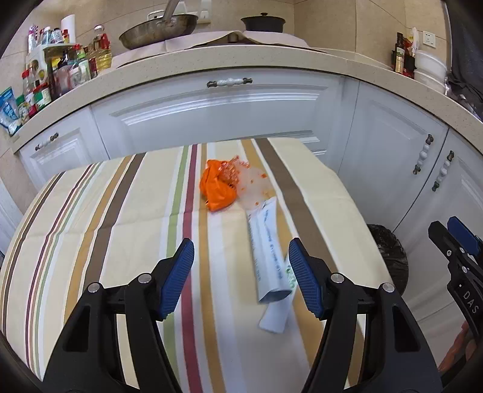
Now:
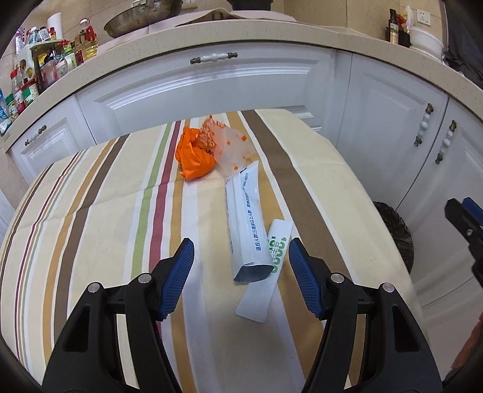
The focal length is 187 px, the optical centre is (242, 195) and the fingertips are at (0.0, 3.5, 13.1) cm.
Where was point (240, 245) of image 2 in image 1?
[267, 275]
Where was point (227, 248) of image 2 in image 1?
[251, 274]
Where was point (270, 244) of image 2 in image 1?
[287, 272]
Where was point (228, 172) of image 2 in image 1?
[249, 206]
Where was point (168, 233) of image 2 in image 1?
[197, 260]
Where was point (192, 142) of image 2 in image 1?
[217, 177]
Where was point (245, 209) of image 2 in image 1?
[268, 243]
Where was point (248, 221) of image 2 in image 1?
[271, 254]
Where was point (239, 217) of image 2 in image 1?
[265, 251]
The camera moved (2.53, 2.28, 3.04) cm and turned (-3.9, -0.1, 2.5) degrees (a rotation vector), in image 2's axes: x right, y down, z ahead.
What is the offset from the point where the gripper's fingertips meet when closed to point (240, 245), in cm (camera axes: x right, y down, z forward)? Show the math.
In image 1: (267, 275)
Lens distortion: too large to triangulate
Estimated depth ≈ 12.5 cm
Right of the camera = (x − centre x) × depth ÷ focal length = (240 − 242) × 12.5 ÷ 187 = -0.1 cm
Down from the camera = (y − centre y) × depth ÷ focal length = (245 − 195) × 12.5 ÷ 187 = 3.3 cm
Offset = (right, down, depth) − fingertips = (-0.1, 3.3, 12.5) − (0.0, 3.5, 13.1) = (-0.1, -0.2, -0.6) cm
Would closing now pinch that exact spot? yes
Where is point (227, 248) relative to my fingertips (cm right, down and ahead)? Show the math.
In image 1: (251, 274)
Lens distortion: small
Corrected for the turn = (251, 274) rotated by (3.9, 0.1, -2.5) degrees = (254, 259)
Disparity in x = 254 − 227 = 27 px
Pixels from centre = 254 − 242 = 12 px
Depth = (focal length × move right − pixels from centre × move ahead) ÷ disparity = (187 × 2.53 − 12 × 3.04) ÷ 27 = (473.11 − 36.48) ÷ 27 = 436.63 ÷ 27 = 16.2 cm
Right of the camera = (x − centre x) × depth ÷ focal length = (227 − 242) × 16.2 ÷ 187 = -1.3 cm
Down from the camera = (y − centre y) × depth ÷ focal length = (248 − 195) × 16.2 ÷ 187 = 4.6 cm
Offset = (right, down, depth) − fingertips = (-1.3, 4.6, 16.2) − (0.0, 3.5, 13.1) = (-1.3, 1.1, 3.1) cm
Would closing now pinch that exact spot? no
